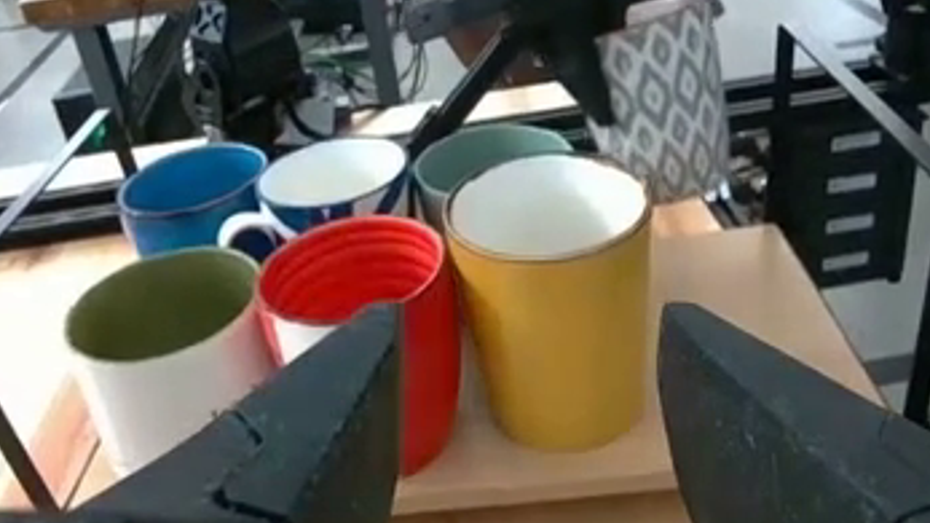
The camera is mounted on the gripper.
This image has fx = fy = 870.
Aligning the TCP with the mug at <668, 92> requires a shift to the right.
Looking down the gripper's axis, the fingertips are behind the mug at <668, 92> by 14 inches.
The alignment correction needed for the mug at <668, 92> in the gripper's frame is 4 inches right and 2 inches down.
